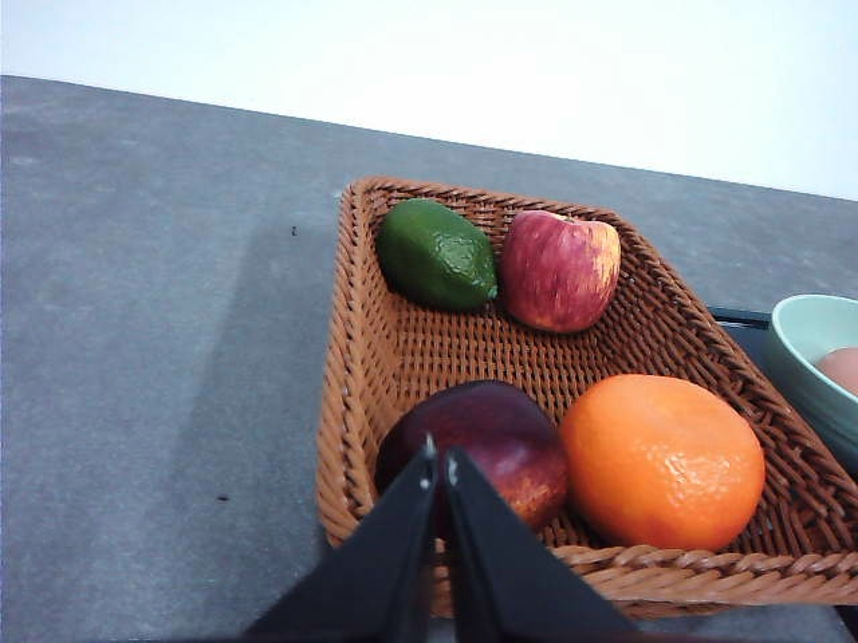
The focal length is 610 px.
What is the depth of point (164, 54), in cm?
62.3
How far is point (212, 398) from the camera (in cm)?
29.3
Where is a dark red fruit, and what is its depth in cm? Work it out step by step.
Position in the image: (485, 441)
Edge pixels: (391, 428), (564, 465)
Span in the image = √((564 - 391)² + (465 - 428)²) = 177 px
Real span ≈ 6.3 cm
Depth = focal length × real span / span in the image = 610 × 6.3 / 177 = 21.7 cm
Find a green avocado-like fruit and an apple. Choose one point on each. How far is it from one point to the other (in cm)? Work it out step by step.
Green avocado-like fruit: pixel (435, 252), depth ≈ 34.8 cm
Apple: pixel (561, 269), depth ≈ 33.8 cm
Offset across the image ≈ 7.1 cm
Depth offset = 34.8 - 33.8 = 1.0 cm
Total distance = √(offset across the image² + depth offset²) = √(7.1² + 1.0²) = 7.2 cm
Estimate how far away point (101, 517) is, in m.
0.230
